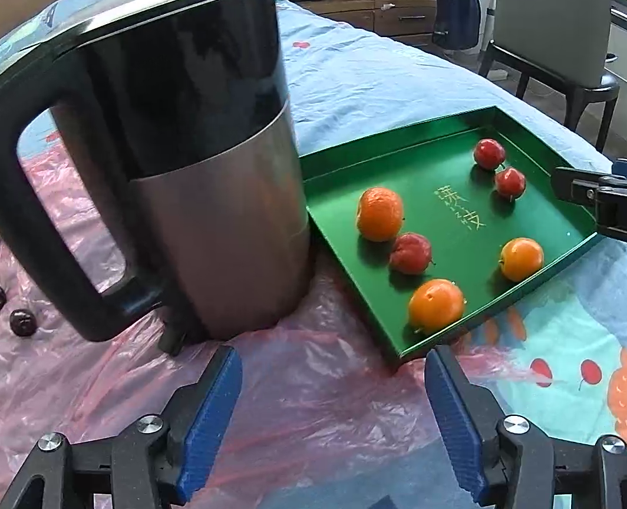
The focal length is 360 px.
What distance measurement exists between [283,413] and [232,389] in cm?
12.5

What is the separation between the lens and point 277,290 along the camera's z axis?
25.7 cm

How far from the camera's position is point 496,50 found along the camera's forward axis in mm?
973

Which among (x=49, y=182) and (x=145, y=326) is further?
(x=49, y=182)

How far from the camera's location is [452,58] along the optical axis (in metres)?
1.818

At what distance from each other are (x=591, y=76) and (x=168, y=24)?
3.903ft

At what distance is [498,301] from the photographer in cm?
23.6

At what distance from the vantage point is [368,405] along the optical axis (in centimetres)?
22.1

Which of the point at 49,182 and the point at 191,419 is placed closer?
the point at 191,419

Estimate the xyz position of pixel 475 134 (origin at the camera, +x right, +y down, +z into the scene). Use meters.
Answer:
(0.205, -0.155, 0.412)

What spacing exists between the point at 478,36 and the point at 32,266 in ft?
6.512

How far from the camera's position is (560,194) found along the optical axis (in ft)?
0.535

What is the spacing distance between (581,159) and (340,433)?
438 mm

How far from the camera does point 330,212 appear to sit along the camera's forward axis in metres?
0.340

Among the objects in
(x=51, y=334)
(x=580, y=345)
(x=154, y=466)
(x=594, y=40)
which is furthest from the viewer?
(x=594, y=40)

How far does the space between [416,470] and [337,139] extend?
1.167 ft

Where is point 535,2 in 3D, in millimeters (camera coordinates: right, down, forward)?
(658, -770, 739)

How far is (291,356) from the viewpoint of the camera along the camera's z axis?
241 millimetres

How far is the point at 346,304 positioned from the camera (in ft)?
0.893

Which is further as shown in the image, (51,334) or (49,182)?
(49,182)

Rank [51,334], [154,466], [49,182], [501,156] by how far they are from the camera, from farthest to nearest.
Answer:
[49,182], [501,156], [51,334], [154,466]

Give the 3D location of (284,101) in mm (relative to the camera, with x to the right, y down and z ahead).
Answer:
(-16, -84, 187)

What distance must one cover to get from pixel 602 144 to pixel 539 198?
1240mm
